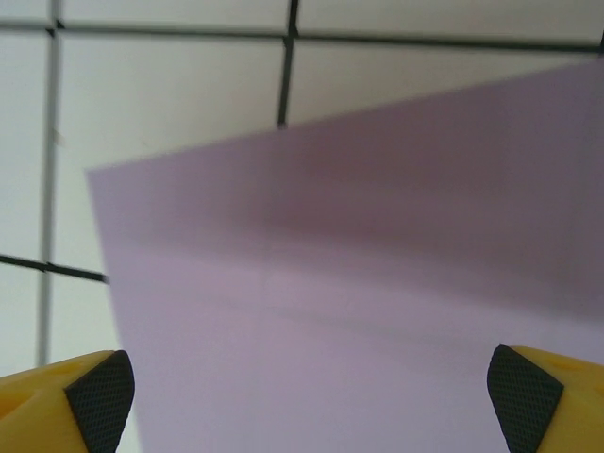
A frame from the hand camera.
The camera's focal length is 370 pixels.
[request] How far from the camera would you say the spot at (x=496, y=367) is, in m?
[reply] The camera is 0.089 m from the spot at (x=496, y=367).
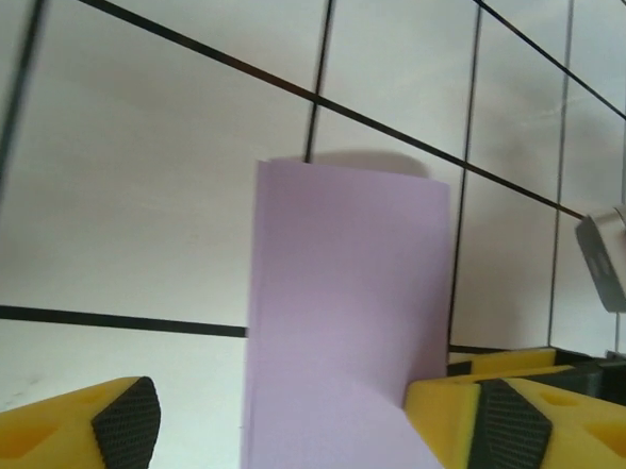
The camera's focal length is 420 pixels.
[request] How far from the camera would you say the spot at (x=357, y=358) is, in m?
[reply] The camera is 0.185 m from the spot at (x=357, y=358).
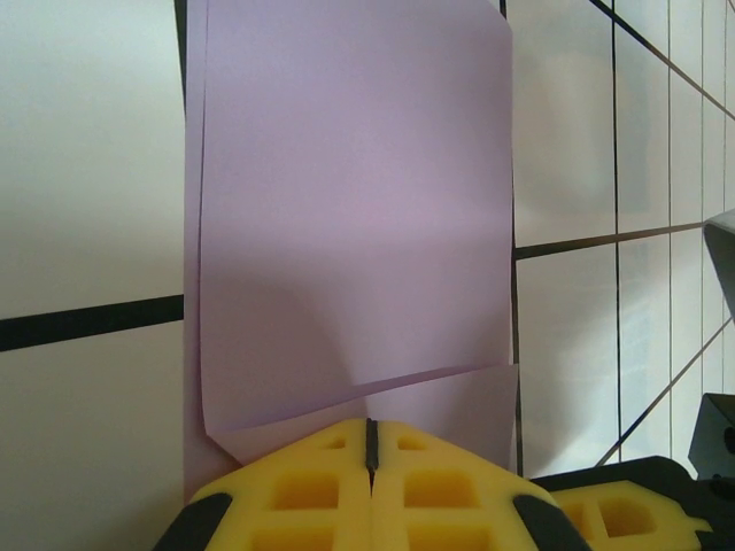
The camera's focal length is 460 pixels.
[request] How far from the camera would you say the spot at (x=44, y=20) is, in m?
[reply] The camera is 0.058 m from the spot at (x=44, y=20).
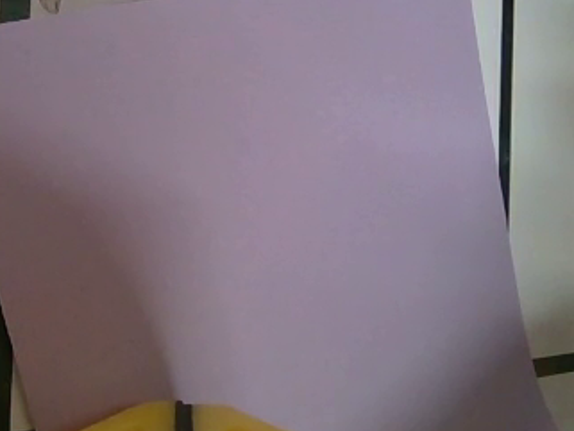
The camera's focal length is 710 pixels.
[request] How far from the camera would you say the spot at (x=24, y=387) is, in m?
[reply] The camera is 0.083 m from the spot at (x=24, y=387).
